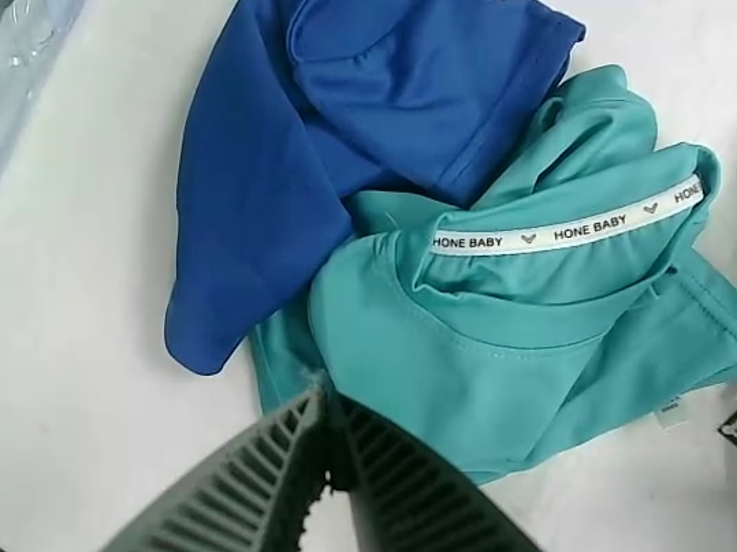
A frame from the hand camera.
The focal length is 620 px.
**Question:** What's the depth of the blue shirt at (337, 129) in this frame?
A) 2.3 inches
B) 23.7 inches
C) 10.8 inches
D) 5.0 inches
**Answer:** C

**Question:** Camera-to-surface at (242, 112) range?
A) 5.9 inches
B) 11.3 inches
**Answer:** B

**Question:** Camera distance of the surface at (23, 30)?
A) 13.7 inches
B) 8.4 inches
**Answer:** A

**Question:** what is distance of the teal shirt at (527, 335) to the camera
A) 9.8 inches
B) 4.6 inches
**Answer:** A

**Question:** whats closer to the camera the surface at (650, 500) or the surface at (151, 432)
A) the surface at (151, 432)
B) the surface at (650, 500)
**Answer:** B

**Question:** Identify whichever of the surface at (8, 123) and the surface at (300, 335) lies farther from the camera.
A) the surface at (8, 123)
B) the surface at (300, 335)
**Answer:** A

